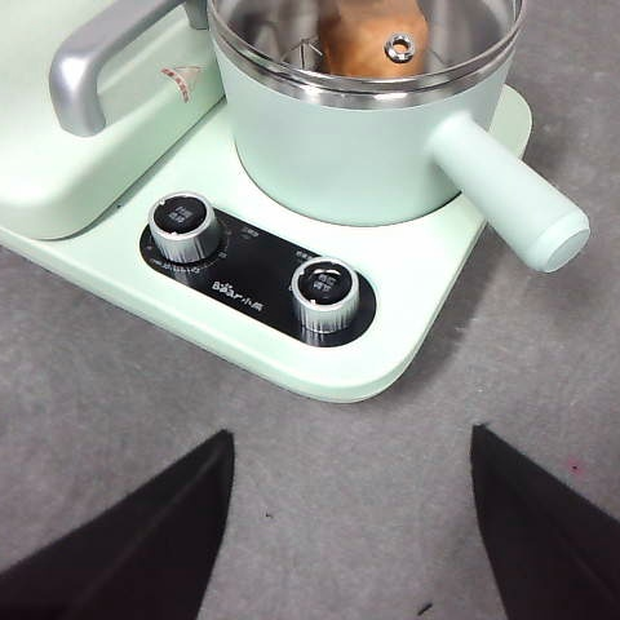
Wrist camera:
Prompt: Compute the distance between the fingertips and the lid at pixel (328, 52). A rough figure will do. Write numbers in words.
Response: Two hundred fifty-six millimetres

